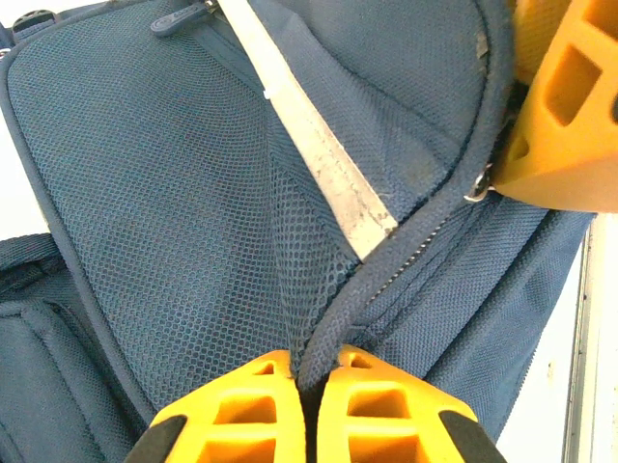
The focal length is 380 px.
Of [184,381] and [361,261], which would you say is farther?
[184,381]

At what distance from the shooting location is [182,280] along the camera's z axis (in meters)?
0.130

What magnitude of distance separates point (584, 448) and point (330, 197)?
0.797ft

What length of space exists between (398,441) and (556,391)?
228 millimetres

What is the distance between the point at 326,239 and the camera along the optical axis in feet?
0.272

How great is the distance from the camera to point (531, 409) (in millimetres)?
219

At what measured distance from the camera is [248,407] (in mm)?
72

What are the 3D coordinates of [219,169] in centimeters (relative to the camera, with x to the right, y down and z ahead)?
(-3.5, -2.5, 15.4)

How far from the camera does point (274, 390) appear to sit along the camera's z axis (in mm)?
71

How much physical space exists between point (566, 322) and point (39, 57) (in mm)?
343

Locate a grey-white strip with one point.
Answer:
(328, 164)

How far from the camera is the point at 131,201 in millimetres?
144

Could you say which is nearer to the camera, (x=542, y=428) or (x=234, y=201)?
(x=234, y=201)

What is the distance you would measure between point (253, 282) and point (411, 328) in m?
0.056

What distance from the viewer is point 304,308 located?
82 millimetres

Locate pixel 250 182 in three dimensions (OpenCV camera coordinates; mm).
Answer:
(-22, -19, 150)

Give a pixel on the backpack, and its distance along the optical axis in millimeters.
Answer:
(164, 193), 147 millimeters

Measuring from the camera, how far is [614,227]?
0.274 metres

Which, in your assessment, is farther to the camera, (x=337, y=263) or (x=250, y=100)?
(x=250, y=100)
